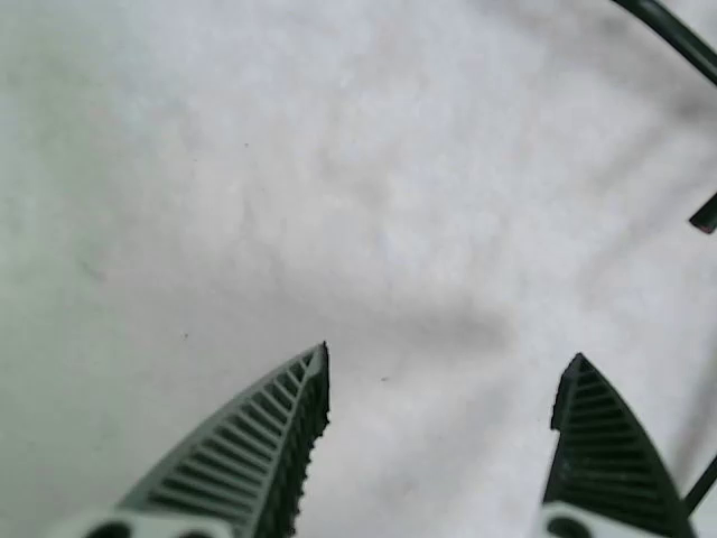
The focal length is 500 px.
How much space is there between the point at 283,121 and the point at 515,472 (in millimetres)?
110

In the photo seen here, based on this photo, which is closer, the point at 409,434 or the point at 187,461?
the point at 187,461

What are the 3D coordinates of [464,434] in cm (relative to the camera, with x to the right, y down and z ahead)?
(2.8, 4.4, 13.5)

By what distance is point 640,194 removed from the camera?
121mm

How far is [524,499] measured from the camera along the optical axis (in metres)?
0.136

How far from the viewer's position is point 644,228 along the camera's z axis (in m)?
0.122

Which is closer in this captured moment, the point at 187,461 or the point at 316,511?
the point at 187,461

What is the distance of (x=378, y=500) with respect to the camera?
0.462 ft

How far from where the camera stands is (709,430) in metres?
0.128

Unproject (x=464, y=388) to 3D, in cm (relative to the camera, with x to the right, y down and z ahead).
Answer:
(2.8, 3.1, 13.3)

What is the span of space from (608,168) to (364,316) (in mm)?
70

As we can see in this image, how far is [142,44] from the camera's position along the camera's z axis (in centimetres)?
12.8

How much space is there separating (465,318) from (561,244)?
0.030m

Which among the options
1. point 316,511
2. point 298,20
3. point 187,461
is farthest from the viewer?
point 316,511

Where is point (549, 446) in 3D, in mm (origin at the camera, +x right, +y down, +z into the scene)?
(50, 46, 133)

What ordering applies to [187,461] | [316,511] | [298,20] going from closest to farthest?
[187,461], [298,20], [316,511]

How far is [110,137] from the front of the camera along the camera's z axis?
133 millimetres

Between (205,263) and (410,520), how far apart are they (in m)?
0.090

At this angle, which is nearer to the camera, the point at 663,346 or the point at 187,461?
the point at 187,461

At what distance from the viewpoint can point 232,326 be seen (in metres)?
0.137

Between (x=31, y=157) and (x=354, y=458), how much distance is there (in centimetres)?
11.9

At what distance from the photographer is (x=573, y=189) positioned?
0.123 metres
